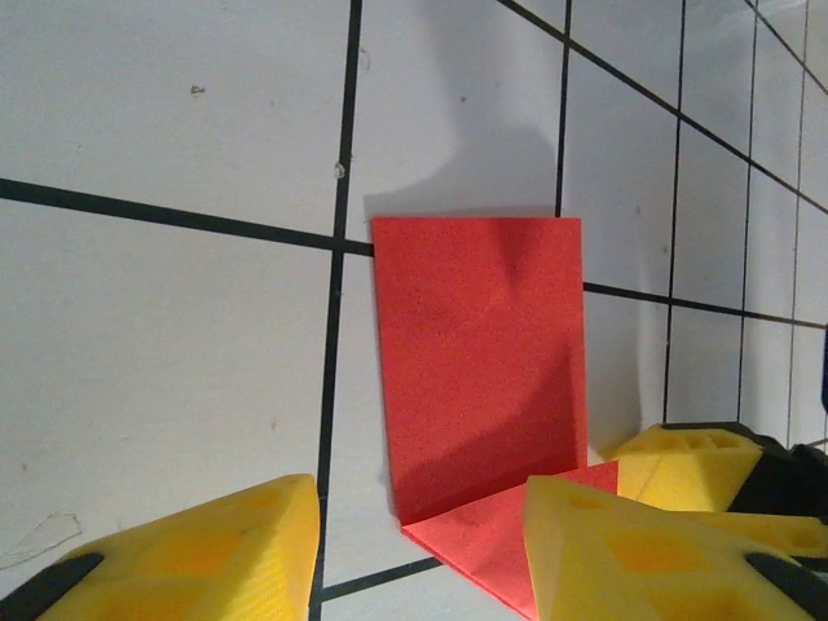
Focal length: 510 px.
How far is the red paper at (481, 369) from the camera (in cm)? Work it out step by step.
Physical span ≈ 13.4 cm
Endpoints: (476, 219), (490, 591)
Apparent span = √((490 - 476)² + (591 - 219)²) = 372 px
Distance = focal length · physical span / apparent span = 510 · 13.4 / 372 = 18.4 cm
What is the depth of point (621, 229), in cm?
23.8
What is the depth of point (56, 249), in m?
0.10
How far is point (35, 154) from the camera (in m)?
0.10
